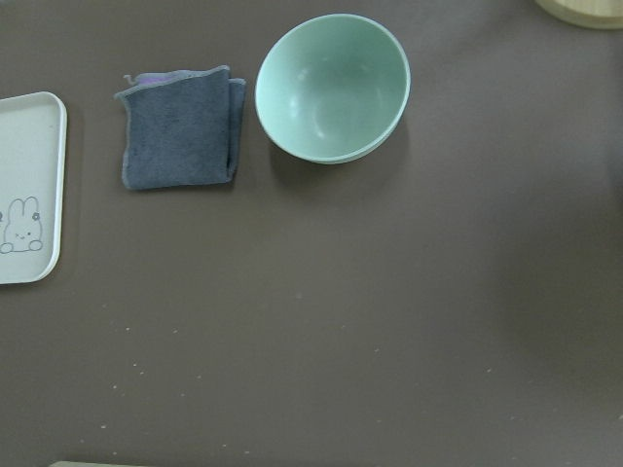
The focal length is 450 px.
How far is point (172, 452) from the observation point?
425 mm

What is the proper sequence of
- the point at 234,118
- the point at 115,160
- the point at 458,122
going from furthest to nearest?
the point at 115,160
the point at 234,118
the point at 458,122

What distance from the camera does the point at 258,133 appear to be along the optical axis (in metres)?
0.458

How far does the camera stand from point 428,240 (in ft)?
1.303

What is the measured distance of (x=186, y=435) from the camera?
16.69 inches

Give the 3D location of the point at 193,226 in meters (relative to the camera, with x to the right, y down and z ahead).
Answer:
(-0.122, -0.006, 0.459)

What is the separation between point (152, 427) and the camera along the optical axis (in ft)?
1.424

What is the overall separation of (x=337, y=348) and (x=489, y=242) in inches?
6.34

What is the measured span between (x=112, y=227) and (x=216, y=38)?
0.234 meters

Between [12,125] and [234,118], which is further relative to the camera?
[12,125]

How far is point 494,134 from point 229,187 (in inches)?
10.04

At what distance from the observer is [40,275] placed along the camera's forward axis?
48.0 cm

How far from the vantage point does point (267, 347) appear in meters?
0.418

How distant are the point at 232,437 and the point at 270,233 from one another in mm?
192

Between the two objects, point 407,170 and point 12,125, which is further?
point 12,125

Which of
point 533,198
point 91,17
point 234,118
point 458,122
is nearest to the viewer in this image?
point 533,198

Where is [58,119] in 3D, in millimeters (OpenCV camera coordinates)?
(-296, -132, 523)

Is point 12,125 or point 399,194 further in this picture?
point 12,125

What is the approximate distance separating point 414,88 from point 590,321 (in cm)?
25.1

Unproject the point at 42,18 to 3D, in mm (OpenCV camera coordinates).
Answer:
(-339, -267, 561)

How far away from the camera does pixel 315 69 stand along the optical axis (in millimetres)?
432

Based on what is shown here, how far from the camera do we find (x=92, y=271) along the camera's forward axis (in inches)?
18.92

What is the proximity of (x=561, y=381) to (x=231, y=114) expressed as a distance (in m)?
0.384
